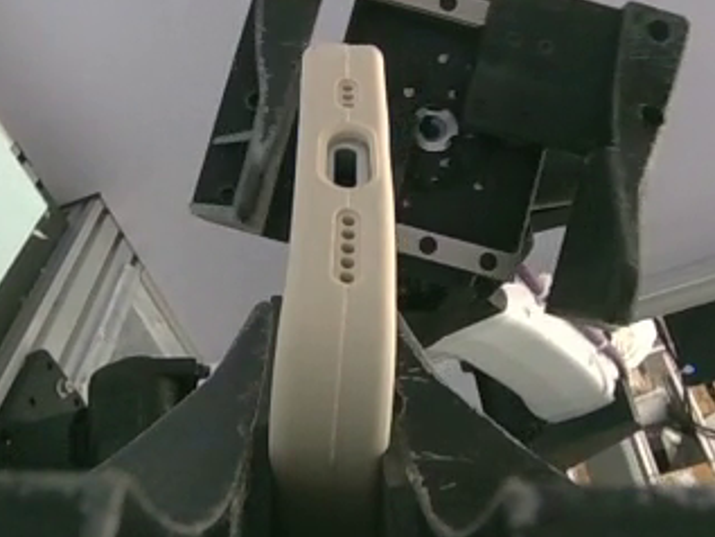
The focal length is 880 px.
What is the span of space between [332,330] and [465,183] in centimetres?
21.0

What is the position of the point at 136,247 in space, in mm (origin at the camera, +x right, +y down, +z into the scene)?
(-224, -23, 889)

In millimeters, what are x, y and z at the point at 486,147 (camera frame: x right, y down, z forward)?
(44, -42, 304)

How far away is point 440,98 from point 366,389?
21.9 cm

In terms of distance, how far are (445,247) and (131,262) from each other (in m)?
0.630

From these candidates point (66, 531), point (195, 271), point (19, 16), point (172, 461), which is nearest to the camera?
point (66, 531)

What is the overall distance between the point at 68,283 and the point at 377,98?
2.235 ft

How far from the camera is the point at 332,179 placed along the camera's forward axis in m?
0.121

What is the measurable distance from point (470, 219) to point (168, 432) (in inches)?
8.98

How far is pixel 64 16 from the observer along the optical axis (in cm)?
75.4

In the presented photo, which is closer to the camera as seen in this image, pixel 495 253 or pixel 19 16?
pixel 495 253

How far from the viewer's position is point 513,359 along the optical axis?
526 mm

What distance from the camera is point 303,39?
26.8cm

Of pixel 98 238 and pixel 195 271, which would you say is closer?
pixel 98 238

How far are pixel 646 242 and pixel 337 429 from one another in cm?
84.1

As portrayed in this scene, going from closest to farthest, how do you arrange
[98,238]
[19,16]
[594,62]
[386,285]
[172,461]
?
[172,461] < [386,285] < [594,62] < [19,16] < [98,238]

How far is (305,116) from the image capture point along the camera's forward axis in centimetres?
12.5

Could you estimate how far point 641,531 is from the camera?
37 mm

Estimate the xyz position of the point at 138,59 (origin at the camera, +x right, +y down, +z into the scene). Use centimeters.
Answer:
(-19.7, -18.8, 77.7)

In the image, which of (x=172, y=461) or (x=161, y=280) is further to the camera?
(x=161, y=280)

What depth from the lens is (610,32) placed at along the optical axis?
0.291 m

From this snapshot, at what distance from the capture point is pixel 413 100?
30.5 centimetres

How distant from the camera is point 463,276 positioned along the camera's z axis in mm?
304
